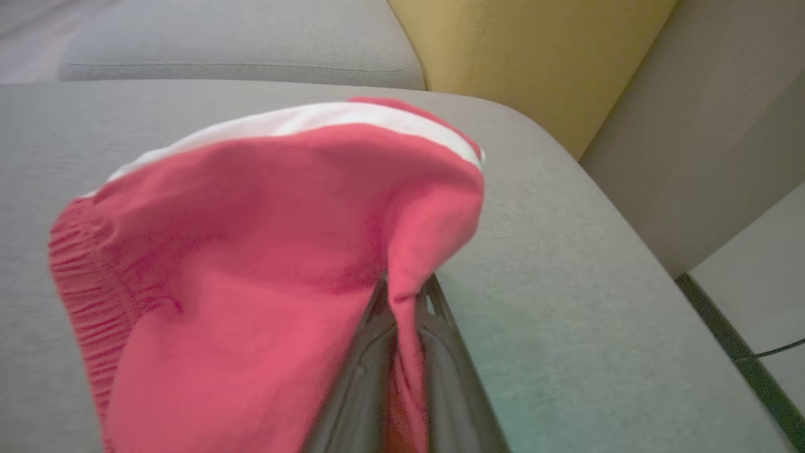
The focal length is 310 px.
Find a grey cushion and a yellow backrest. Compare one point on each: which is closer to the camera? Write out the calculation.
Grey cushion: at (311, 41), depth ~ 47.5 cm
Yellow backrest: at (541, 55), depth ~ 42.4 cm
Depths: 42.4 < 47.5
Closer to the camera: yellow backrest
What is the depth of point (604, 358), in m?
0.173
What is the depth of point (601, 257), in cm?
22.7
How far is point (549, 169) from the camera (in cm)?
30.2
